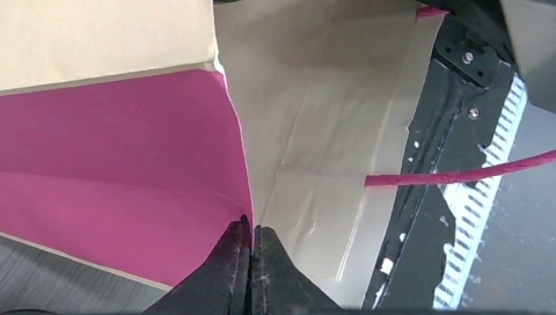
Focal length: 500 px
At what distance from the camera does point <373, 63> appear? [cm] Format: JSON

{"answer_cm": 21.2}

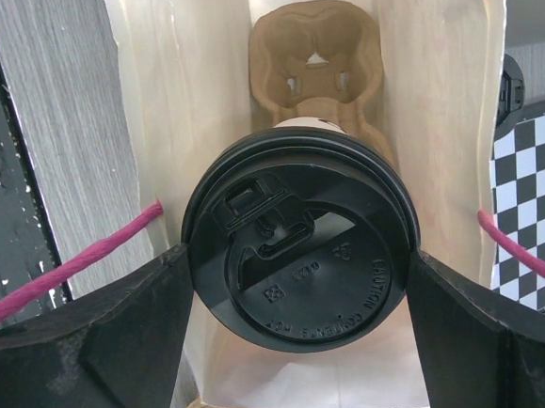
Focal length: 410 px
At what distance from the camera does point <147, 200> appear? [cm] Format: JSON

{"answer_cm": 14.7}

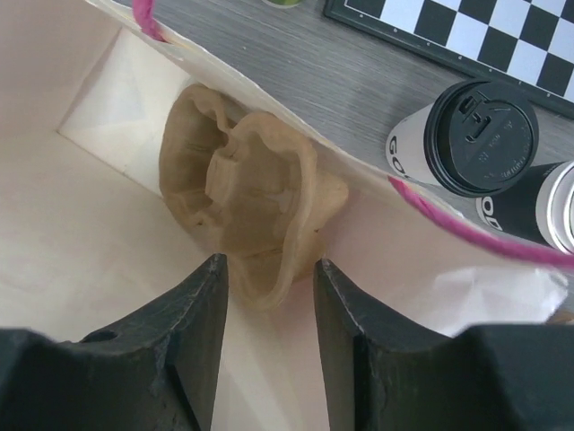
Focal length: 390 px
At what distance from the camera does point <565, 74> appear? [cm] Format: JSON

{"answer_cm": 40.5}

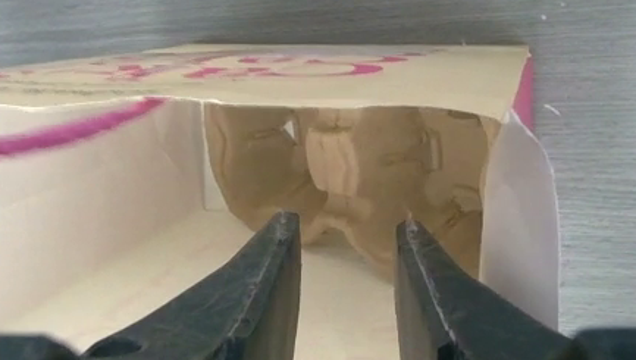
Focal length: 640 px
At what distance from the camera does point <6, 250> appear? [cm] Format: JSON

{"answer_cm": 26.3}

